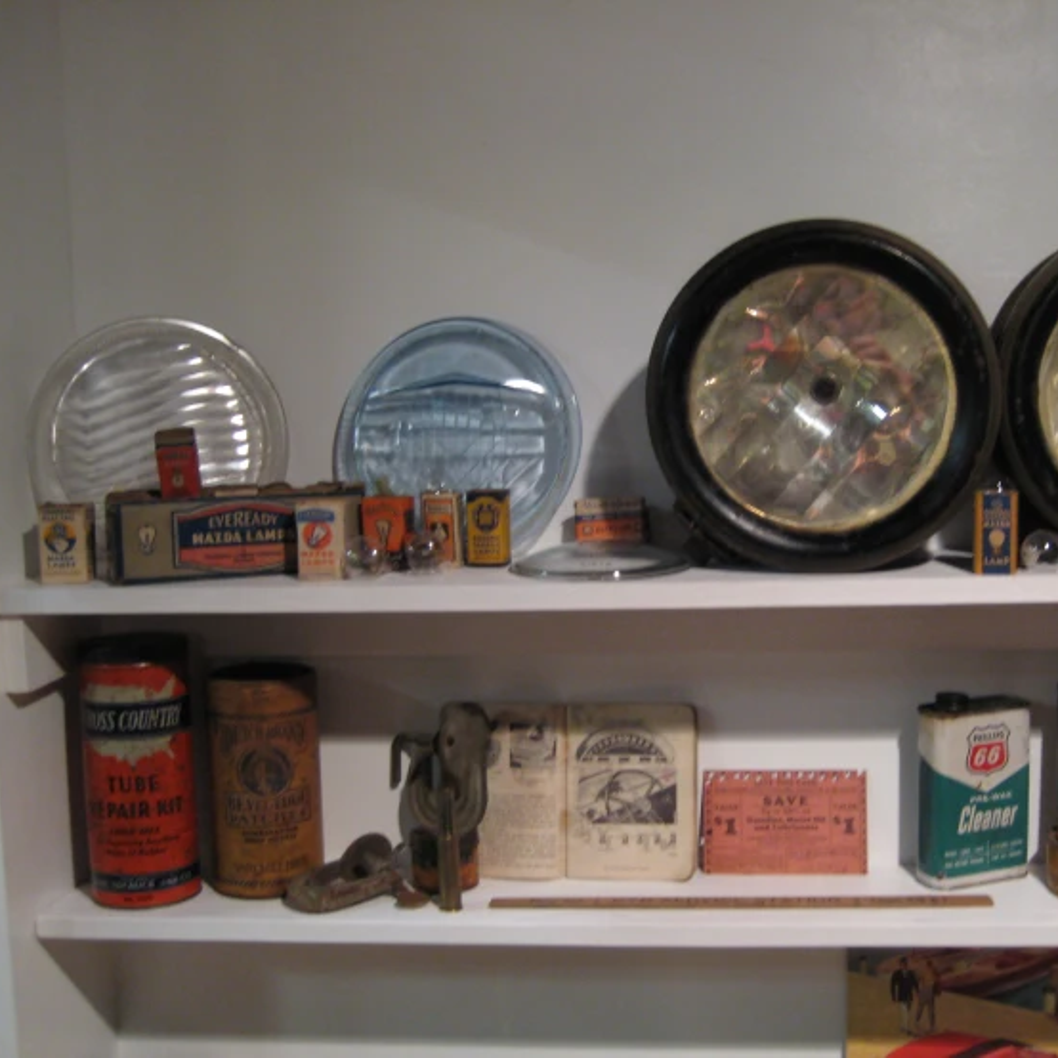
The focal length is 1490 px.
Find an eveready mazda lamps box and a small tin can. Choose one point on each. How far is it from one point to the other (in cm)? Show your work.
Eveready mazda lamps box: at (212, 531), depth ≈ 103.1 cm
Small tin can: at (138, 770), depth ≈ 105.6 cm
Gap in the image plane ≈ 17.9 cm
Depth gap = 105.6 − 103.1 = 2.5 cm
Total distance = √(gap in the image plane² + depth gap²) = √(17.9² + 2.5²) = 18.1 cm
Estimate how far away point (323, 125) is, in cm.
112.7
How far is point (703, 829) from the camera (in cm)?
112.0
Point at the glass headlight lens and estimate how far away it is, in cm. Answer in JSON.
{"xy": [822, 398], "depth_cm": 104.1}
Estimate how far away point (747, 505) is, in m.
1.023
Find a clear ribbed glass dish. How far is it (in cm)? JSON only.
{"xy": [151, 400], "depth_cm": 112.4}
